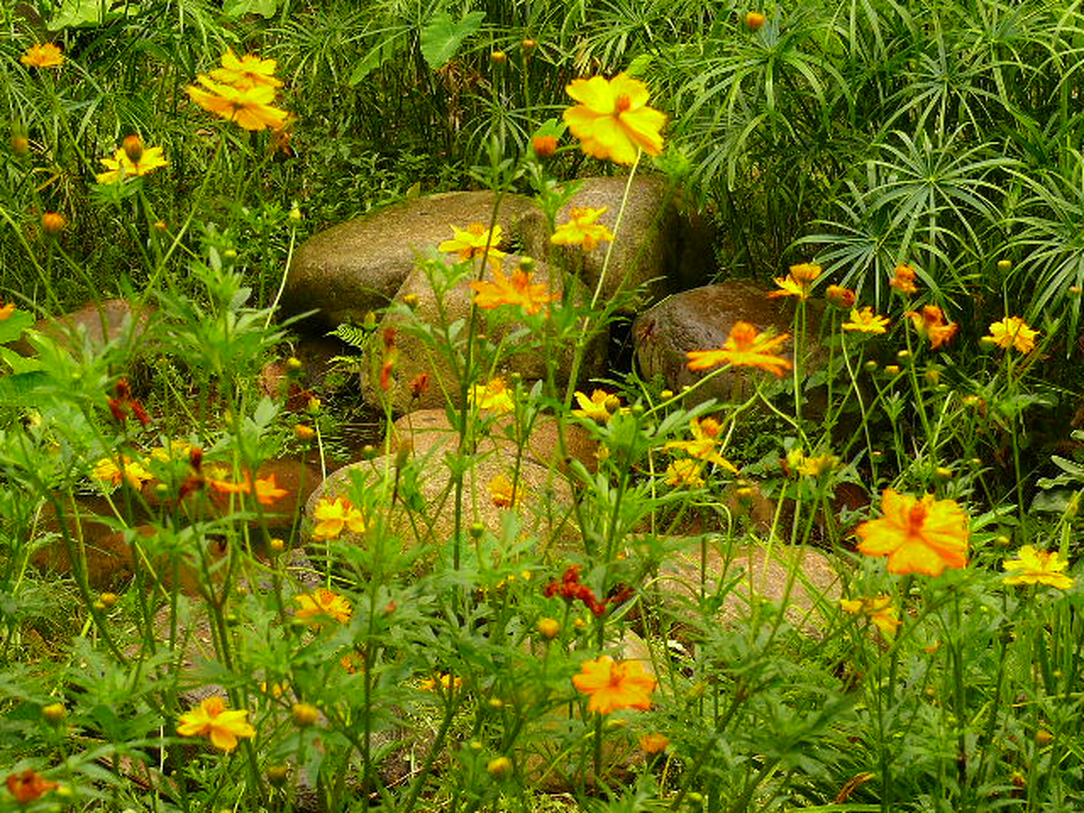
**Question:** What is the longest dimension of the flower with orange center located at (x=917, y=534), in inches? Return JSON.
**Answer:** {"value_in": 2.3}

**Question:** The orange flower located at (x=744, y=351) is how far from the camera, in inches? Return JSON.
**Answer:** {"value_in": 47.5}

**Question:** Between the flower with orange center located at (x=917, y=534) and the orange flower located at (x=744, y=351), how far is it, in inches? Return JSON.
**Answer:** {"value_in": 5.8}

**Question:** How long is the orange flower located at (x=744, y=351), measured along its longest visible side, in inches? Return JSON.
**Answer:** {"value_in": 2.3}

